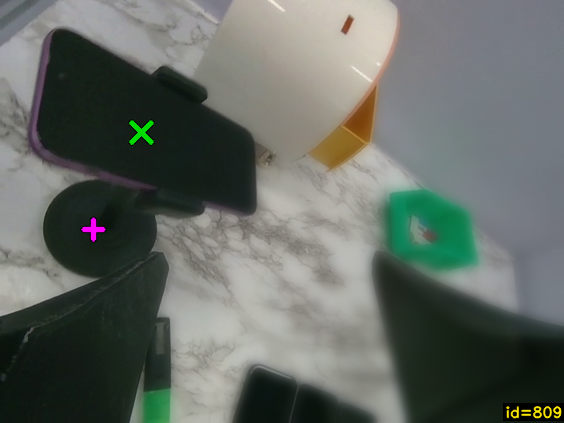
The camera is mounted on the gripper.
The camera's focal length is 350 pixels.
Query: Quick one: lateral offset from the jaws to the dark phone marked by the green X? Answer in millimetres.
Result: 72 mm to the left
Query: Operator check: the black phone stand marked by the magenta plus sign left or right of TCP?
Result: Left
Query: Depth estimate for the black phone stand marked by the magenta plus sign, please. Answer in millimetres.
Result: 362 mm
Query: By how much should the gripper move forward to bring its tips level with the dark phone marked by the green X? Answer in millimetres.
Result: 75 mm
